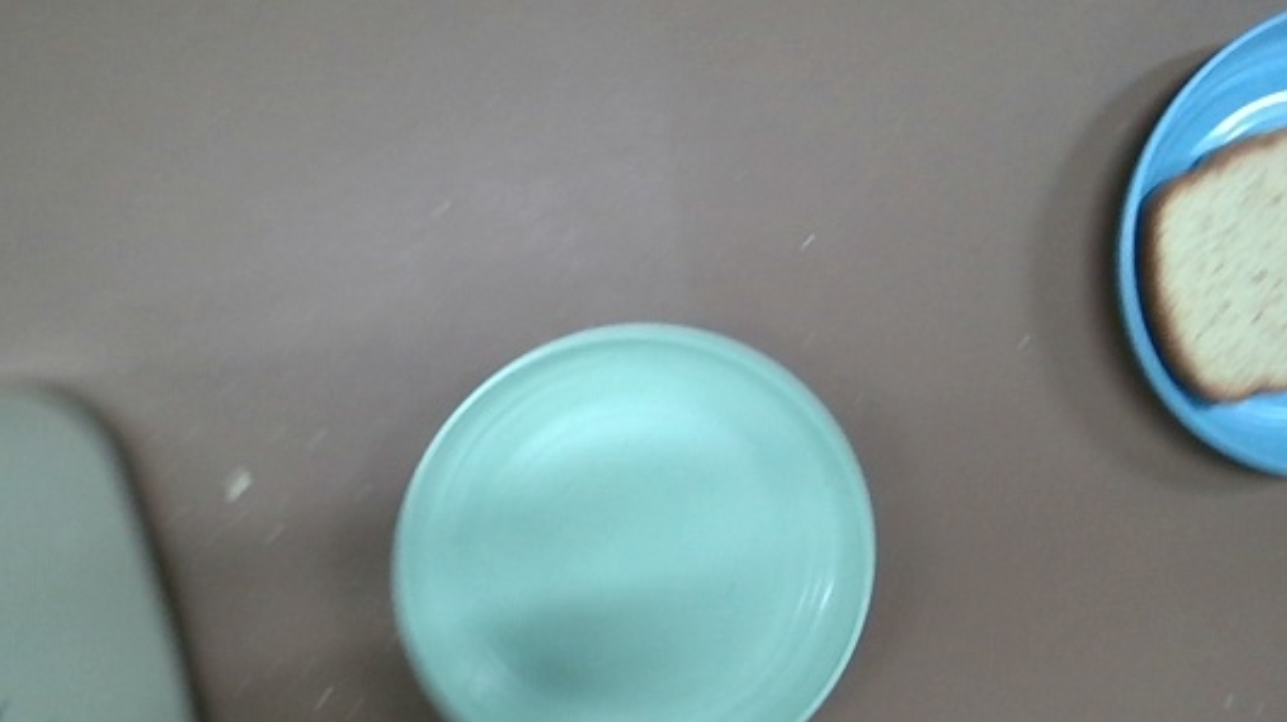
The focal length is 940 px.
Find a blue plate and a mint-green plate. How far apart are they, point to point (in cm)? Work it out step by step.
Blue plate: pixel (1278, 78), depth ≈ 39.5 cm
Mint-green plate: pixel (636, 553), depth ≈ 40.7 cm
Gap across the image ≈ 33.9 cm
Depth gap = 40.7 − 39.5 = 1.2 cm
Distance = √(gap across the image² + depth gap²) = √(33.9² + 1.2²) = 33.9 cm
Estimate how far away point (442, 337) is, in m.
0.398
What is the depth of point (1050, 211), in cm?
40.8
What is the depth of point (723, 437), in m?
0.401
